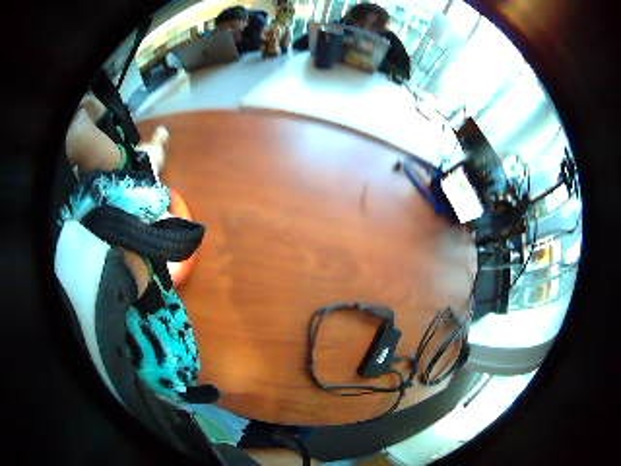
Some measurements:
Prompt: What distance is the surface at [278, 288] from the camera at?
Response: about 186 millimetres

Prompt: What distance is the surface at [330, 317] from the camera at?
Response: about 182 millimetres

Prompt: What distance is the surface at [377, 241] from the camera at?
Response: about 226 millimetres

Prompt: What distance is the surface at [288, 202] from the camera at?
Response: about 221 millimetres

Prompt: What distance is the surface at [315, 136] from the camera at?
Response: about 259 millimetres

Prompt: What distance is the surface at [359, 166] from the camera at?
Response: about 259 millimetres

